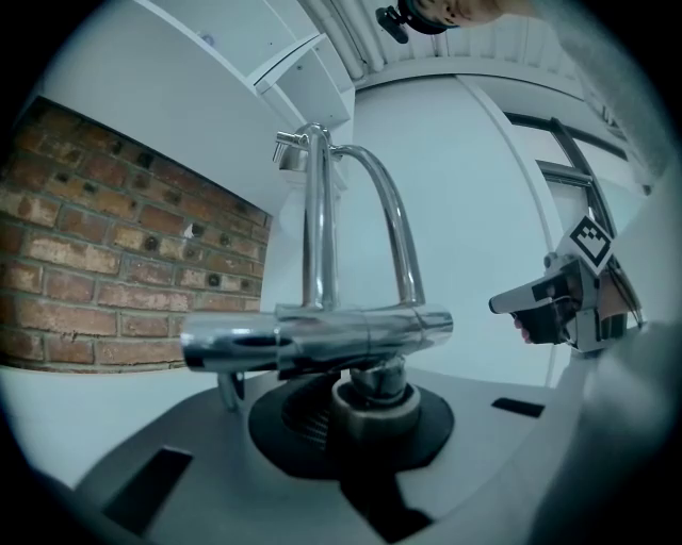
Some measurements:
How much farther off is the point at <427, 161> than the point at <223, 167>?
About 14 in

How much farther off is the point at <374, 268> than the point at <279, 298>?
About 9 in

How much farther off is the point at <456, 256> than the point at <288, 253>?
About 4 in

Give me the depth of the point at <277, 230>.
About 18 in

